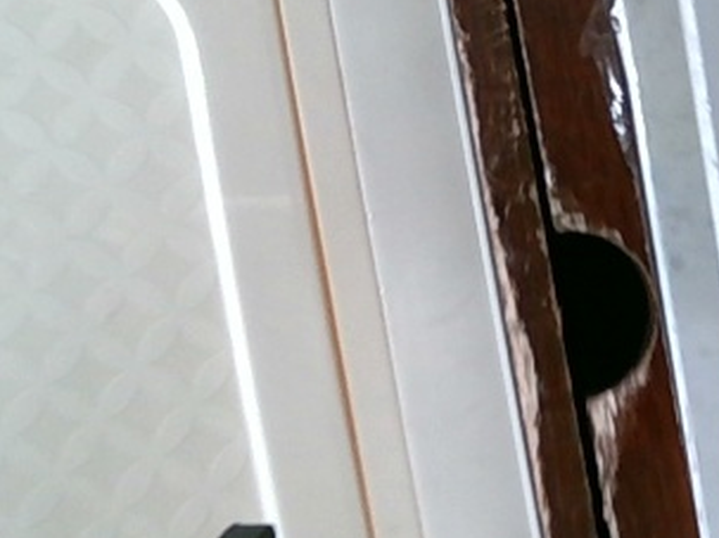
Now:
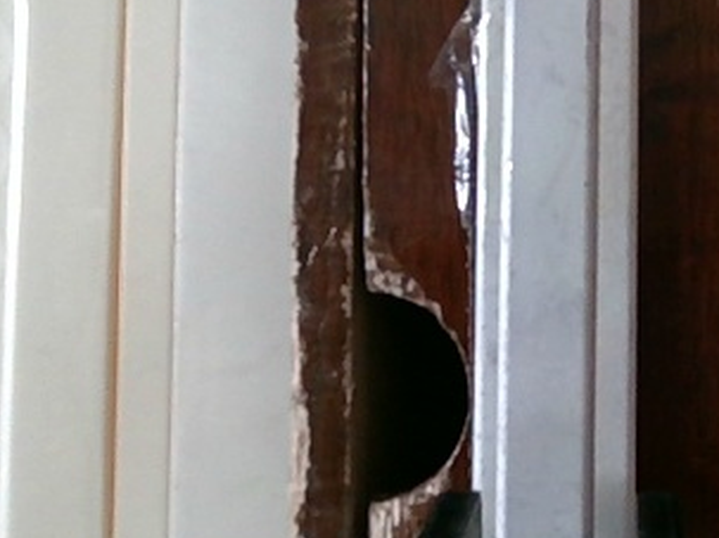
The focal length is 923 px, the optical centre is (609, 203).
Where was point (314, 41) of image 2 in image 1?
[475, 32]
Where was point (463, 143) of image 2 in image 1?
[617, 99]
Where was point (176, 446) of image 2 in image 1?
[402, 391]
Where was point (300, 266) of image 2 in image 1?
[499, 220]
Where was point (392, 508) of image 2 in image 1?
[608, 401]
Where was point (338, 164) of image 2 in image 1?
[514, 132]
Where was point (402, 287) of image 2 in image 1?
[586, 223]
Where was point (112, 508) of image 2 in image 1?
[356, 453]
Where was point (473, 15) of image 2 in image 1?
out of view
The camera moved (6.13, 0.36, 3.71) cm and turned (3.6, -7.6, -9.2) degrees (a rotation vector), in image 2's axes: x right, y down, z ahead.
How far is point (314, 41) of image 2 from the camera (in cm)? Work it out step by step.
Match in image 1: (475, 32)
Lens distortion: small
Corrected for the turn = (475, 32) rotated by (-3.6, 7.6, 9.2) degrees = (622, 83)
Disparity in x = 622 - 314 = 308 px
Pixels from centre = 622 - 609 = 13 px
Depth = (focal length * move right - pixels from centre * move ahead) / disparity = (923 * 6.13 - 13 * 3.71) / 308 = (5657.99 - 48.23) / 308 = 5609.76 / 308 = 18.2 cm
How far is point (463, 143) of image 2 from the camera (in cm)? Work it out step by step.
Match in image 1: (617, 99)
Lens distortion: small
Corrected for the turn = (617, 99) rotated by (-3.6, 7.6, 9.2) degrees = (752, 169)
Disparity in x = 752 - 463 = 289 px
Pixels from centre = 752 - 609 = 143 px
Depth = (focal length * move right - pixels from centre * move ahead) / disparity = (923 * 6.13 - 143 * 3.71) / 289 = (5657.99 - 530.53) / 289 = 5127.46 / 289 = 17.7 cm
